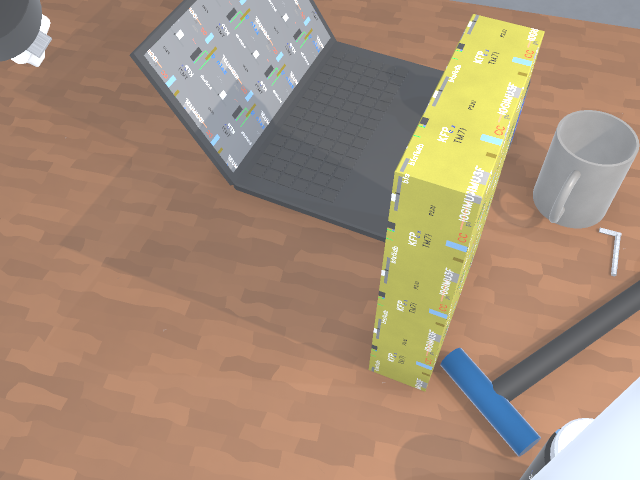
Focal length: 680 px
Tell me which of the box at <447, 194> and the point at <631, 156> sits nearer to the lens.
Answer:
box at <447, 194>
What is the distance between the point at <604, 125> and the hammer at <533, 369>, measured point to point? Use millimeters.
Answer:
301
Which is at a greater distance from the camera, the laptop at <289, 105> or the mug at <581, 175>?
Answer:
laptop
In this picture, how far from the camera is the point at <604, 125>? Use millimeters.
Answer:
770
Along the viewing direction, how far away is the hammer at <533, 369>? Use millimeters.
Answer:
656
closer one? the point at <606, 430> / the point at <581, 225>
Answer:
point at <606, 430>
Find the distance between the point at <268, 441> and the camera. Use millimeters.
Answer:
638
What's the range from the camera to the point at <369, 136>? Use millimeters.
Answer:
866
